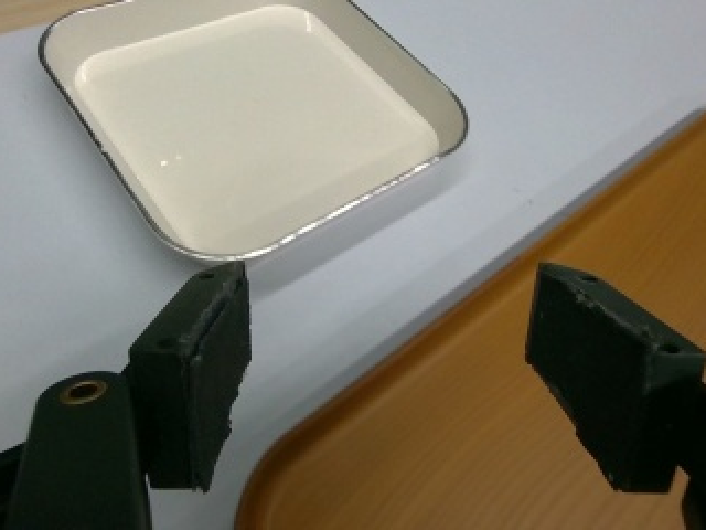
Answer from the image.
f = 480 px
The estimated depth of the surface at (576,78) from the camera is 29.1 cm.
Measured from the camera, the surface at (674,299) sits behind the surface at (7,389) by 6.0 cm.
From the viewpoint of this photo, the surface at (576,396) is 8.5 cm away.
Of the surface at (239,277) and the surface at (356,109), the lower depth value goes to the surface at (239,277).
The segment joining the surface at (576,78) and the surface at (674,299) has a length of 15.2 cm.
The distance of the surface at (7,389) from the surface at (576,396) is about 16.5 cm.
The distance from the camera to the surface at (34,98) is 21.0 cm.
